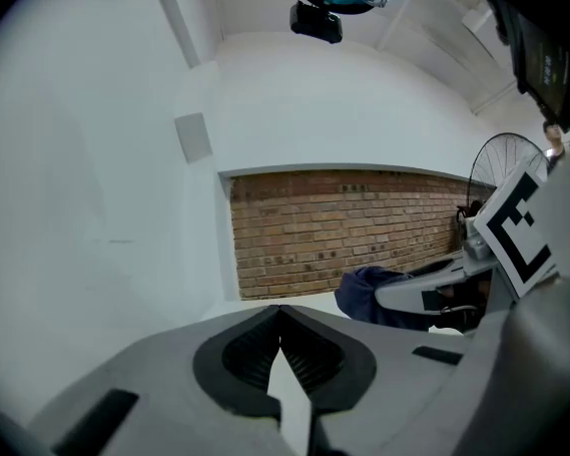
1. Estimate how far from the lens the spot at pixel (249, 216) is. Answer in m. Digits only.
0.885
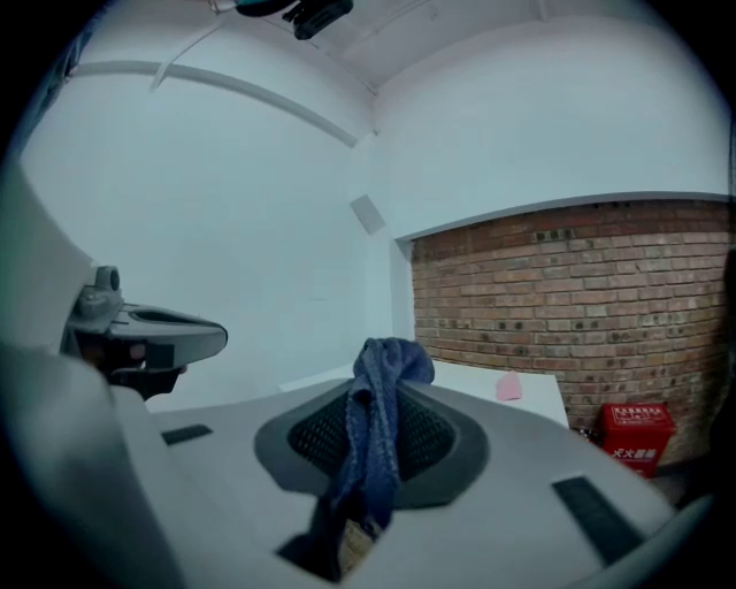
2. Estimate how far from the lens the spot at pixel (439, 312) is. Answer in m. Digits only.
0.972
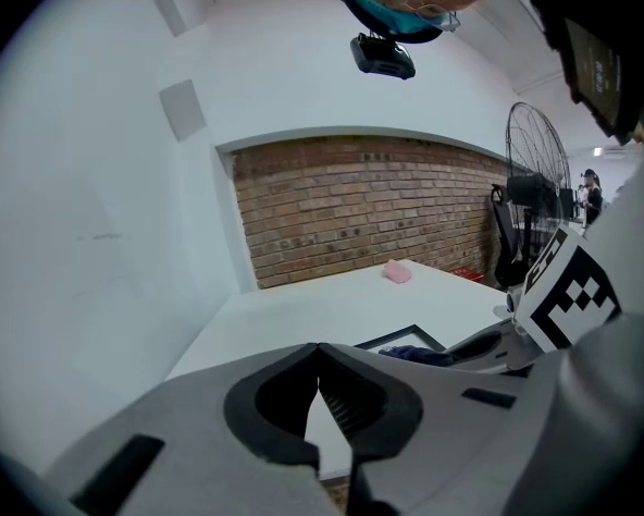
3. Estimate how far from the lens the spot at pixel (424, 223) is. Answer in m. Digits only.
0.978
